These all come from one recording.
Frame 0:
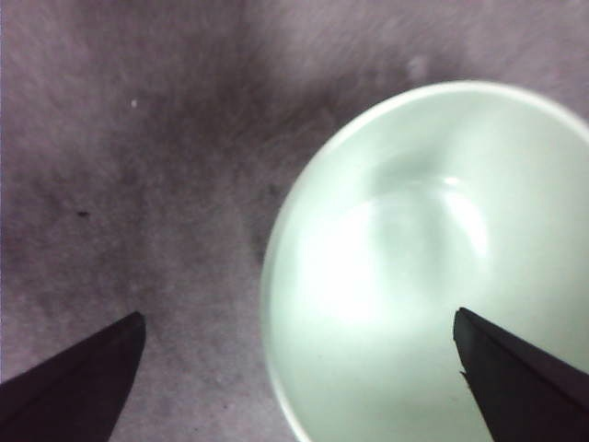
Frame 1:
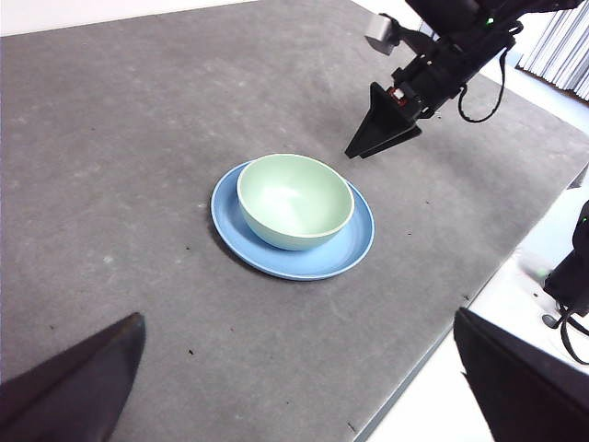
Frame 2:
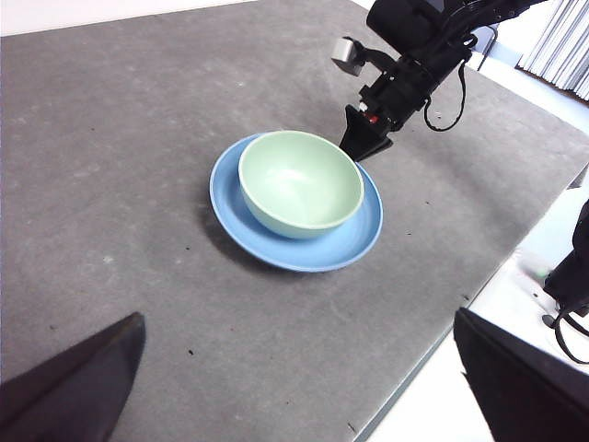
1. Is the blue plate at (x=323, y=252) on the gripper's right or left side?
right
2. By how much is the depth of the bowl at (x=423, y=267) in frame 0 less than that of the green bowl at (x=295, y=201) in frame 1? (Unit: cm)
36.4 centimeters
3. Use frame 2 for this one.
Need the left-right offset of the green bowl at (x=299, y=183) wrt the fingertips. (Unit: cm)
0.4 centimeters left
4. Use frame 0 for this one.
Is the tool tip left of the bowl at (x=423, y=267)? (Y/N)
Y
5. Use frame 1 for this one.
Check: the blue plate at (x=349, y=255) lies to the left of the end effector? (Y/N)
N
